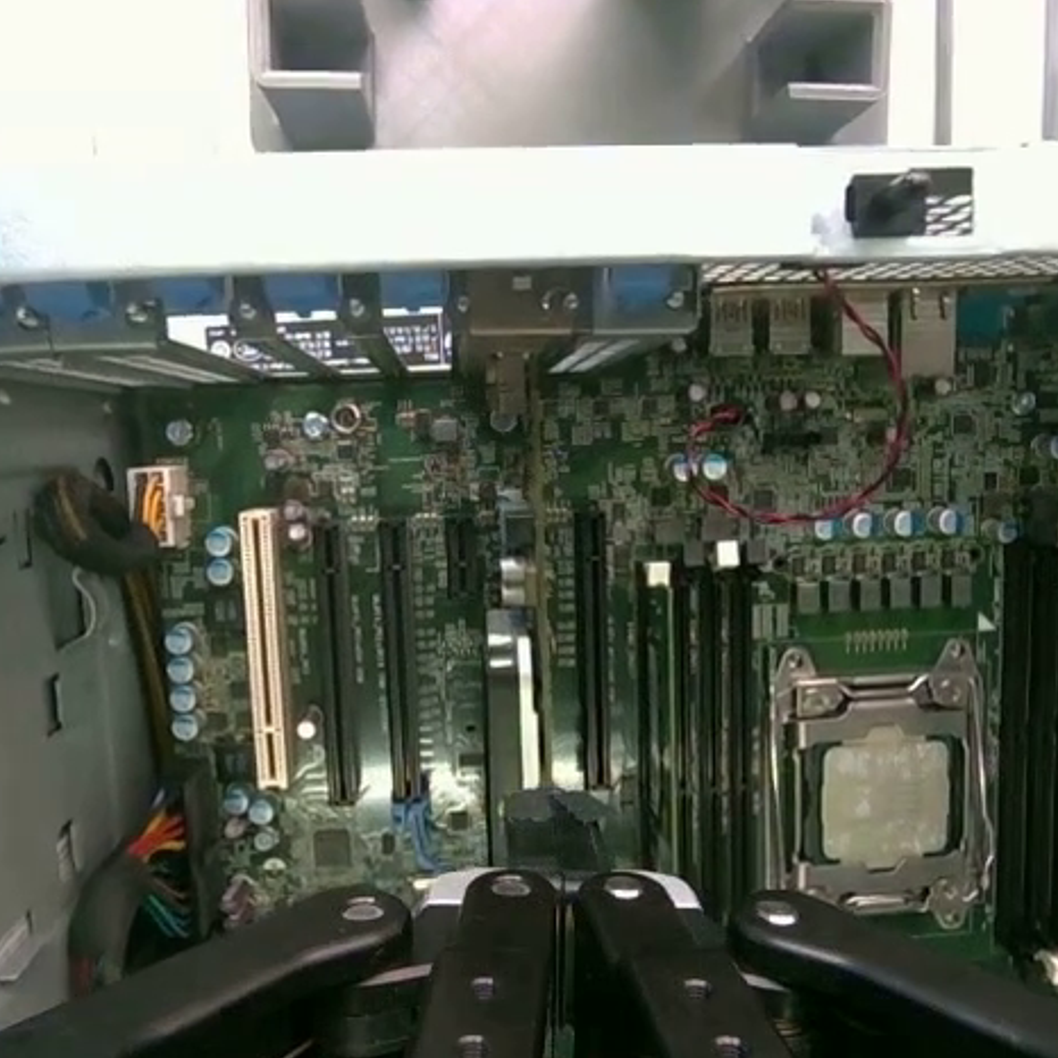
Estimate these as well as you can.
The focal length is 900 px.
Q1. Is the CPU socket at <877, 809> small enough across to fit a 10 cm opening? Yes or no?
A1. Yes.

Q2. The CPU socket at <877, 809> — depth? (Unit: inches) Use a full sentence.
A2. The distance from the camera to the CPU socket at <877, 809> is 11.6 in.

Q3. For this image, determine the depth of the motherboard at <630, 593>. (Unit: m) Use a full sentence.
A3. In camera coordinates, the motherboard at <630, 593> has a depth of 0.287 m.

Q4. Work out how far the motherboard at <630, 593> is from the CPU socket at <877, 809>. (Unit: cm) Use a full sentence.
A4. The straight-line distance between the motherboard at <630, 593> and the CPU socket at <877, 809> is 11.0 cm.

